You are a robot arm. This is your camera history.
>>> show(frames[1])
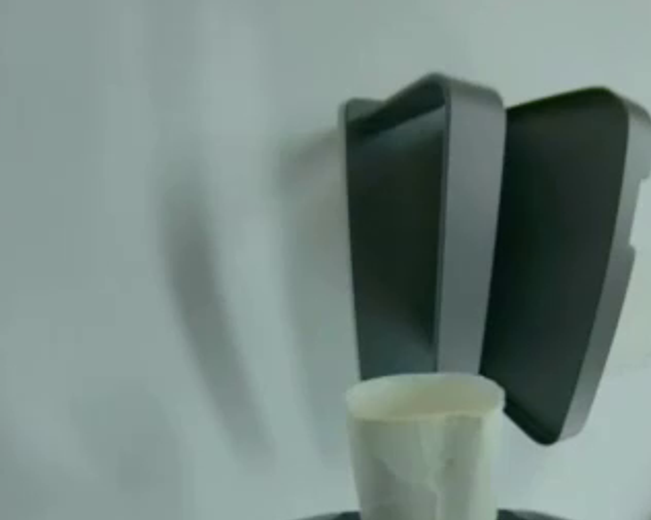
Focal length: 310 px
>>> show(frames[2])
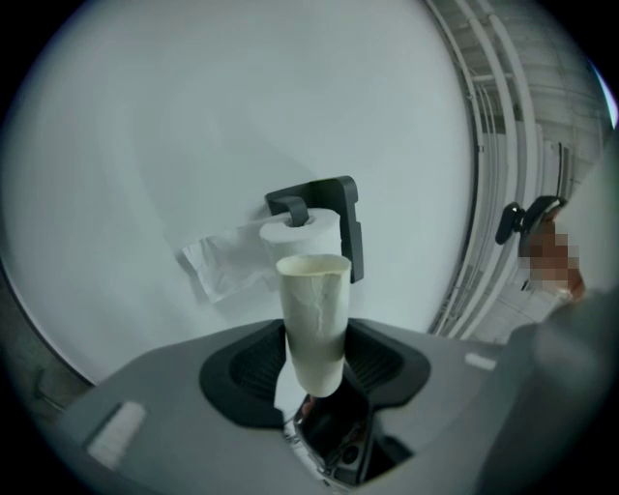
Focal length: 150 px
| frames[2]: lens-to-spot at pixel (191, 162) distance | 15.0 cm |
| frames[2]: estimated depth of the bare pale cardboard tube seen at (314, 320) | 7.3 cm |
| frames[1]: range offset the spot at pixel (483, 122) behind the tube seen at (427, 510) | 2.1 cm |
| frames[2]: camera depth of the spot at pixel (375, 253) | 36.4 cm |
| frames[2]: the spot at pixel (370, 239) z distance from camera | 33.7 cm |
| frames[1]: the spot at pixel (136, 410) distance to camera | 15.9 cm |
